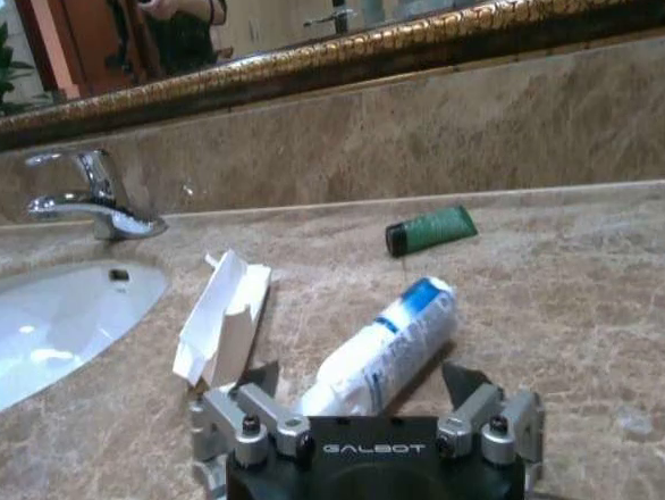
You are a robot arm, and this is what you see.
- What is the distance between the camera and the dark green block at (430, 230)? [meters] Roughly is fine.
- 0.40 m
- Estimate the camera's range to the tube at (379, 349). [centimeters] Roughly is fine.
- 22 cm
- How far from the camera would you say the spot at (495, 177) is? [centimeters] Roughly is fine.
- 49 cm
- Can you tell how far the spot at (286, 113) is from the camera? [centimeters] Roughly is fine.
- 56 cm
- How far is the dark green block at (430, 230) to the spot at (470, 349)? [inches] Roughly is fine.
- 6 in
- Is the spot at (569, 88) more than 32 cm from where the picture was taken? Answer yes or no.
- yes
